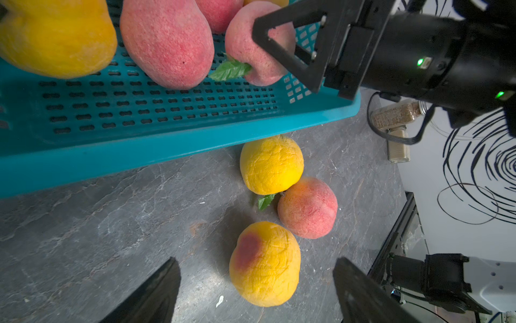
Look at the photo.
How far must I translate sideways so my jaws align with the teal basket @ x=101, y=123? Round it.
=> 14 cm to the left
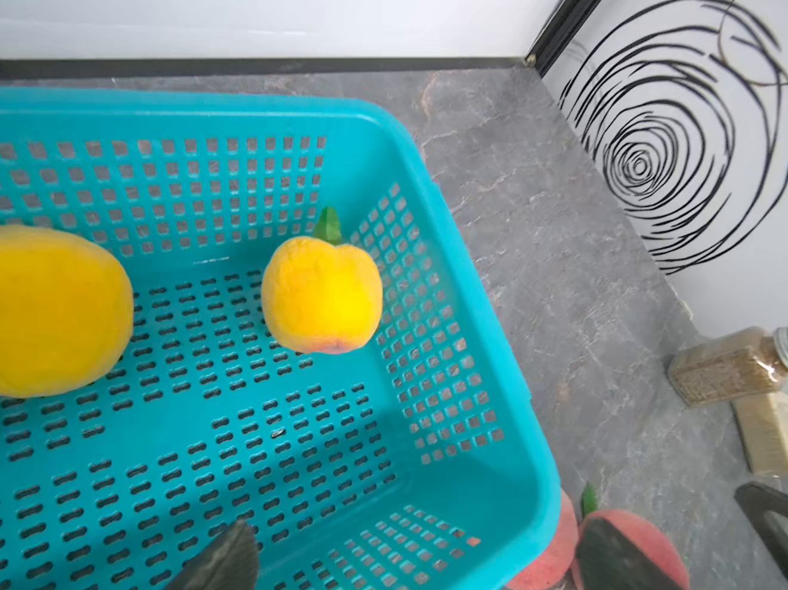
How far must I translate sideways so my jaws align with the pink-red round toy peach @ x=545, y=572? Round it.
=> 8 cm to the right
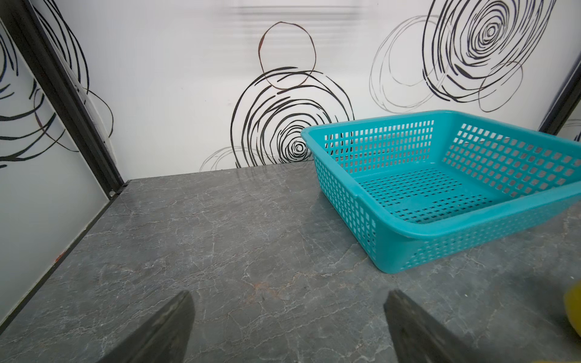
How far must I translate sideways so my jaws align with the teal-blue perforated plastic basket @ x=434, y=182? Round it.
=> 29 cm to the right
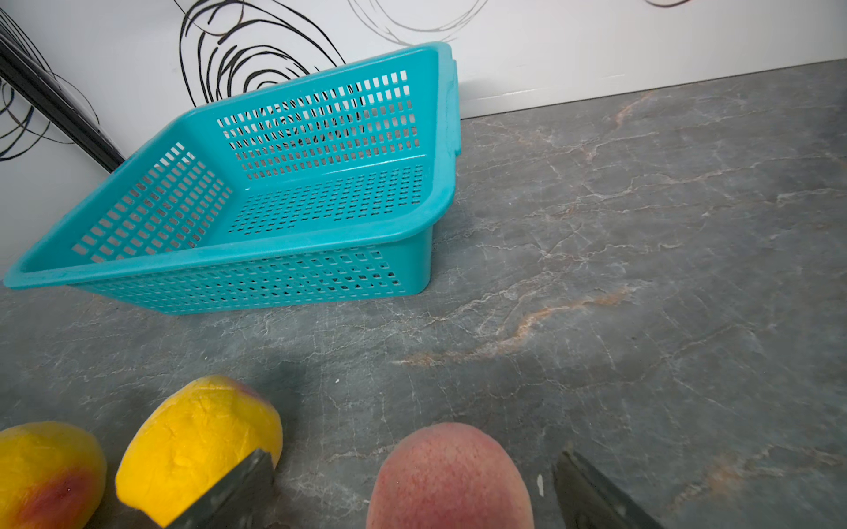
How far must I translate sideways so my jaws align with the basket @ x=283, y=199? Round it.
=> 18 cm to the left
